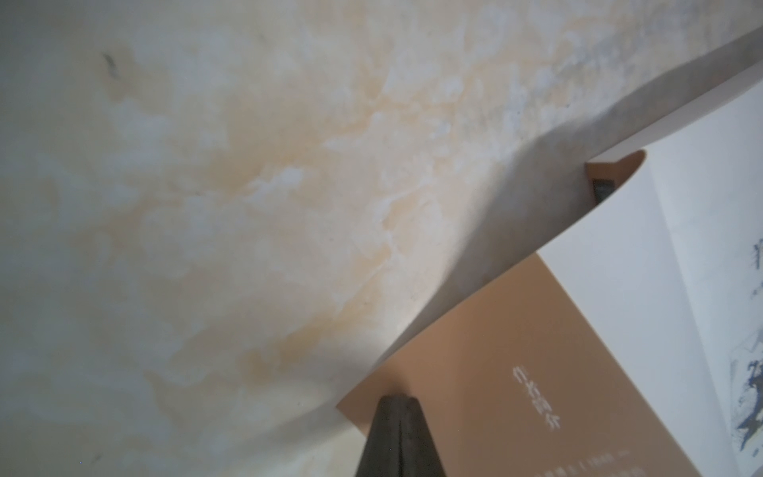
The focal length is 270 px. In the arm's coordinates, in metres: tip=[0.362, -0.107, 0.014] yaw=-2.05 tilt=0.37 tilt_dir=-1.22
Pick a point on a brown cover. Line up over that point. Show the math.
Brown cover: at (510, 370)
Where the gripper would land: (384, 392)
Gap right in the picture ≈ 0.036 m
Gap up in the picture ≈ 0.014 m
Picture right, in the arm's axes = (cos(yaw), sin(yaw)) = (cos(-2.05), sin(-2.05)) = (-0.461, -0.887)
Picture up, in the arm's axes = (-sin(yaw), cos(yaw)) = (0.887, -0.461)
Move = gap right × picture right + gap up × picture up = 0.036 × (-0.461, -0.887) + 0.014 × (0.887, -0.461) = (-0.004, -0.038) m
New position = tip + move = (0.362, -0.107) + (-0.004, -0.038) = (0.358, -0.145) m
Length of the move = √((-0.004)² + (-0.038)²) = 0.038 m
Lined up to begin with (within 0.02 m)? 0.038 ≥ 0.02, so no
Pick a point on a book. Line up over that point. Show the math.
Book: at (661, 264)
Where the gripper would land: (384, 392)
Gap right in the picture ≈ 0.091 m
Gap up in the picture ≈ 0.043 m
Picture right, in the arm's axes = (cos(yaw), sin(yaw)) = (cos(-2.05), sin(-2.05)) = (-0.461, -0.887)
Picture up, in the arm's axes = (-sin(yaw), cos(yaw)) = (0.887, -0.461)
Move = gap right × picture right + gap up × picture up = 0.091 × (-0.461, -0.887) + 0.043 × (0.887, -0.461) = (-0.004, -0.101) m
New position = tip + move = (0.362, -0.107) + (-0.004, -0.101) = (0.358, -0.208) m
Length of the move = √((-0.004)² + (-0.101)²) = 0.101 m
Lined up to begin with (within 0.02 m)? 0.101 ≥ 0.02, so no
